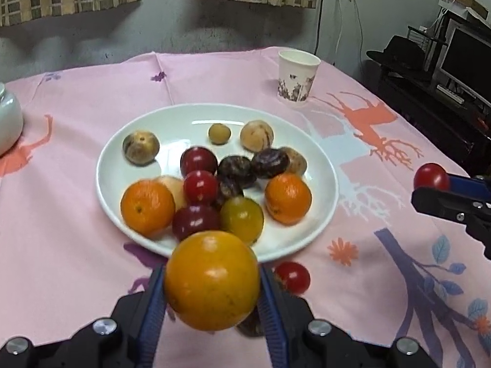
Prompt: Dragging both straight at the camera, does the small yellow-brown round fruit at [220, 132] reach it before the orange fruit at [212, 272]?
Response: no

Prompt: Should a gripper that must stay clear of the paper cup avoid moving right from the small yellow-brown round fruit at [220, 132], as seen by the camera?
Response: yes

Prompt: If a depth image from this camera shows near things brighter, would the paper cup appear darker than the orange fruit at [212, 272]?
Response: yes

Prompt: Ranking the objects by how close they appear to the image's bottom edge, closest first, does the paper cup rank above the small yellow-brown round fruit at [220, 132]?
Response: no

